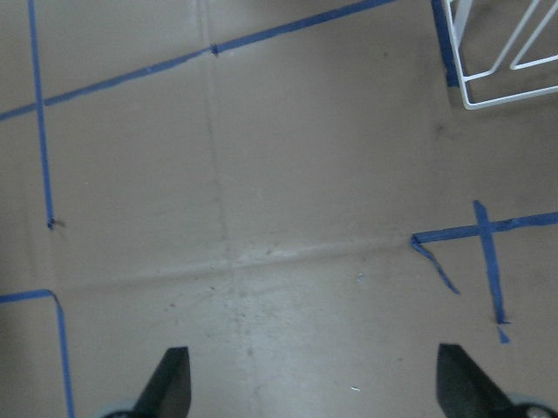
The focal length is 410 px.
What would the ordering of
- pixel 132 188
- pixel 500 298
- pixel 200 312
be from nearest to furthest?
pixel 500 298, pixel 200 312, pixel 132 188

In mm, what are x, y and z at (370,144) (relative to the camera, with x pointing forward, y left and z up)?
(403, -89, 65)

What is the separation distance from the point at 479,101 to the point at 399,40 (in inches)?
3.83

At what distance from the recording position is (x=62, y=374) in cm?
49.9

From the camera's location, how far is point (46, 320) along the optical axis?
50.9 cm

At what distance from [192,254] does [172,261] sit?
0.027 m

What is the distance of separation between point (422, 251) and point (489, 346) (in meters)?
0.101

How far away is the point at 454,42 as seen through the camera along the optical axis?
1.230ft

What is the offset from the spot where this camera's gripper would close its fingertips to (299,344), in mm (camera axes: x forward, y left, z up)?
(254, -7, -81)

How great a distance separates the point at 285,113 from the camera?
430mm

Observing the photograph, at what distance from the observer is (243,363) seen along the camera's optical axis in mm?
430

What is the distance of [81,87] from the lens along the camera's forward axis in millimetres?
509

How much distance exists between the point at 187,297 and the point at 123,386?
135 millimetres

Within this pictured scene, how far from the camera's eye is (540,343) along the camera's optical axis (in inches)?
13.85

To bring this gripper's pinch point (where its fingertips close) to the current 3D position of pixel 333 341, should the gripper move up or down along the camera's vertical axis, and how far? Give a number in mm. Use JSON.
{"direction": "down", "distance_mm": 75}

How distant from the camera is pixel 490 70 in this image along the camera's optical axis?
0.372 metres

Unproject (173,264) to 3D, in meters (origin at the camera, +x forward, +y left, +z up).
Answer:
(0.460, 0.122, -0.063)

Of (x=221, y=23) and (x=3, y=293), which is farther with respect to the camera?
(x=3, y=293)

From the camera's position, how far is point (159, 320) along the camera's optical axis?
0.462 meters

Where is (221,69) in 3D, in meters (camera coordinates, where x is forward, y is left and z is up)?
(0.454, 0.066, 0.157)

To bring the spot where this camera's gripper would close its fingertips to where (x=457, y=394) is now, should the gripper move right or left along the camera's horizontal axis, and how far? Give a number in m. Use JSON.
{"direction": "right", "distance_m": 0.044}

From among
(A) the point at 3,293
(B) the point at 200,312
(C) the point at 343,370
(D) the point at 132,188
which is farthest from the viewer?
(A) the point at 3,293

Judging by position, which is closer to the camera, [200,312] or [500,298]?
[500,298]

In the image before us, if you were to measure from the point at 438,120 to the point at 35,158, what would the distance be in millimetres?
489

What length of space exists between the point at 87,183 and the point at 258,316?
0.882ft

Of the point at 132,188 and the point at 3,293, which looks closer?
the point at 132,188

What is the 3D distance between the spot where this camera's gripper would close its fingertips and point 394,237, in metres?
0.254
